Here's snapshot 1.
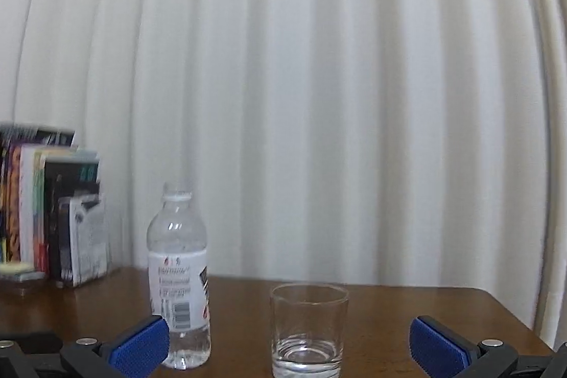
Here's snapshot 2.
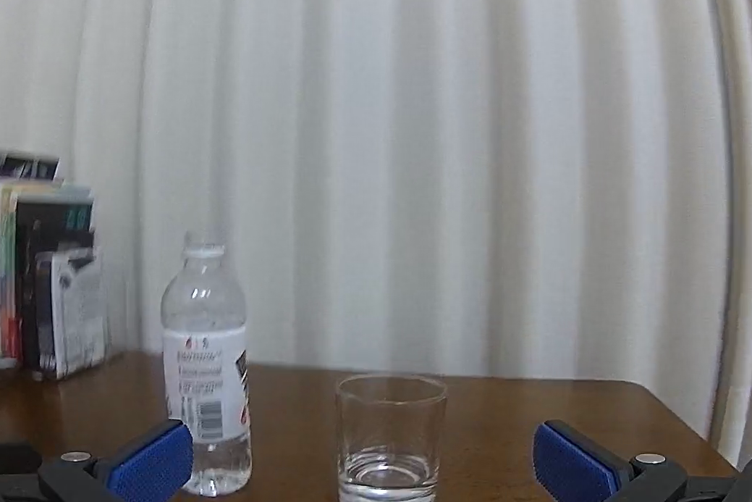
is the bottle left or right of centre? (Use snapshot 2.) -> left
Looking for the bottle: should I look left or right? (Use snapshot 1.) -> left
